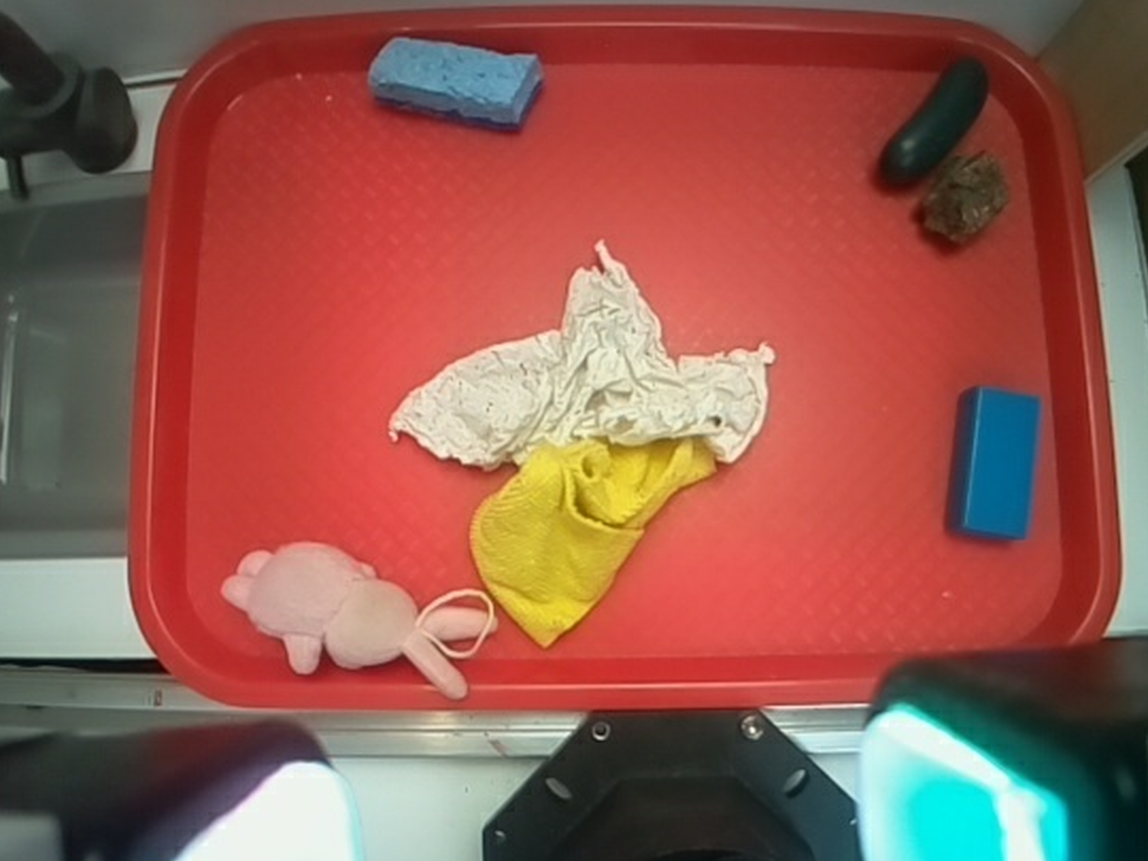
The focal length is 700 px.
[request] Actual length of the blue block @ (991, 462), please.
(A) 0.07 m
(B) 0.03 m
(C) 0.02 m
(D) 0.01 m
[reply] (A)
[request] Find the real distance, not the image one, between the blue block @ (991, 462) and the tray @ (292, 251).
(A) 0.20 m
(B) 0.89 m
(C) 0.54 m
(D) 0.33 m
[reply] (D)
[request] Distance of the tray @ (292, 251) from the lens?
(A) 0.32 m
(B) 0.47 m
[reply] (A)
